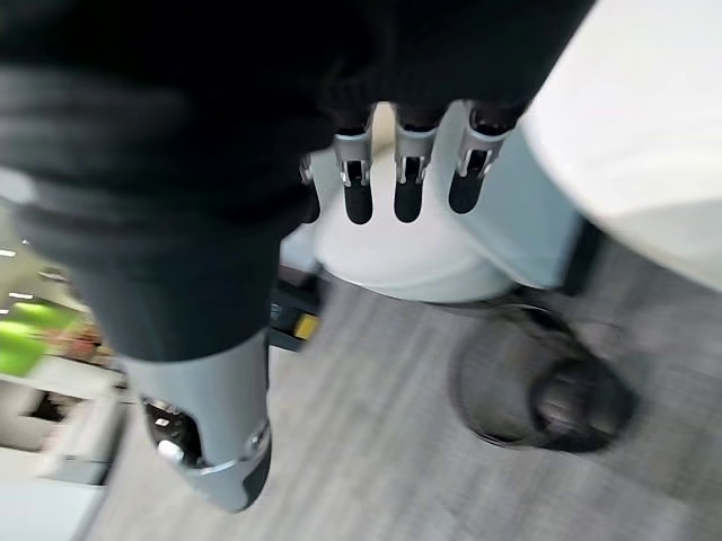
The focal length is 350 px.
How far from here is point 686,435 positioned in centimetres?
53.7

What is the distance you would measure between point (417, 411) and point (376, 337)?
33.7cm

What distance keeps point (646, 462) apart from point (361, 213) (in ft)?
2.27

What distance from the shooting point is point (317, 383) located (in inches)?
55.68

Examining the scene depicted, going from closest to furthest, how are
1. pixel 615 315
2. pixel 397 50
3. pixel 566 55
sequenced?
pixel 397 50
pixel 566 55
pixel 615 315

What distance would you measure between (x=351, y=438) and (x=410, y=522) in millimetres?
315

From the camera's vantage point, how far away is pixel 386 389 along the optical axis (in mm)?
1082

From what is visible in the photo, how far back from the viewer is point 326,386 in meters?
1.35

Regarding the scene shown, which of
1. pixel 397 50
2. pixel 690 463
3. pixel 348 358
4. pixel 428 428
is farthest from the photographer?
pixel 348 358

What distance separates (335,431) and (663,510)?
859 mm

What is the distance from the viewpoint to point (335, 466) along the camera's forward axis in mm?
1117

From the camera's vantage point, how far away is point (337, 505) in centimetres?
103.4

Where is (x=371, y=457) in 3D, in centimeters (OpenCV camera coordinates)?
(8.0, 49.3, 101.2)

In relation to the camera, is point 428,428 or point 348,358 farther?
point 348,358

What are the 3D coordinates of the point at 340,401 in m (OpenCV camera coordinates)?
(-0.013, 0.409, 1.238)

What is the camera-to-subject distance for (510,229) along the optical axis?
577 millimetres

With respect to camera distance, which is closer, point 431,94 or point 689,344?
point 431,94

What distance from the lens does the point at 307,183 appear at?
0.06 metres

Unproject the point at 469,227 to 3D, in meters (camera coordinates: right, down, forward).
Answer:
(0.195, -0.091, 0.544)

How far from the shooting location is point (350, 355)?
1321 mm

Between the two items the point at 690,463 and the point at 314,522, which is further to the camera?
the point at 314,522

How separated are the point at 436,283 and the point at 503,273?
0.12 m

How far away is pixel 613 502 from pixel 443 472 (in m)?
0.34
